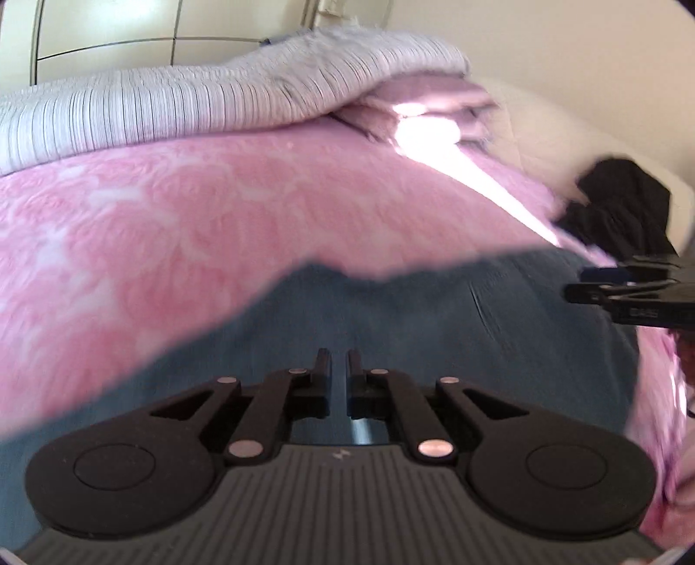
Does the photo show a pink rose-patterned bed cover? Yep.
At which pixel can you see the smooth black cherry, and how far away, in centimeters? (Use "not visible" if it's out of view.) not visible
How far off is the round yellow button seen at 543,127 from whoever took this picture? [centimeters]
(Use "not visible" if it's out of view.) not visible
